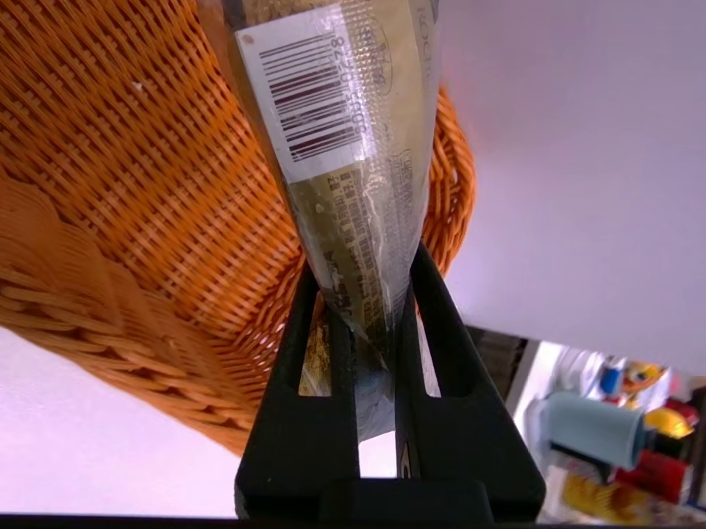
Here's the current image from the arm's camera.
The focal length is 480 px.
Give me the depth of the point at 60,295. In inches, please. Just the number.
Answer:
4.8
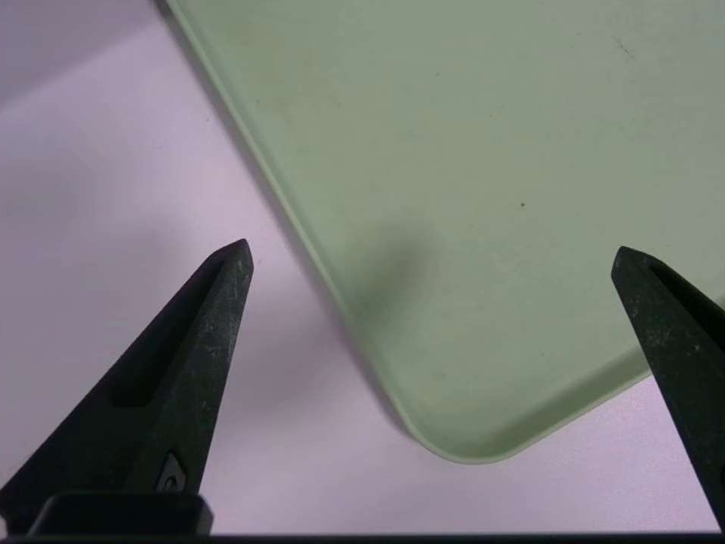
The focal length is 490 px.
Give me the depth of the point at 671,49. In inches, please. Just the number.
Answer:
7.9
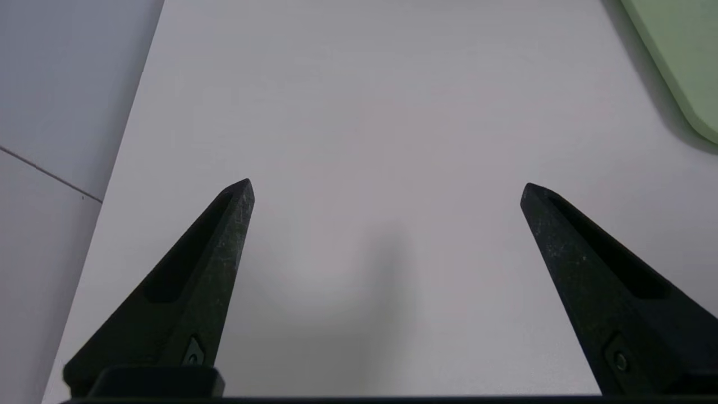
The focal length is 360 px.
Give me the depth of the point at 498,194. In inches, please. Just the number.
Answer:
9.3
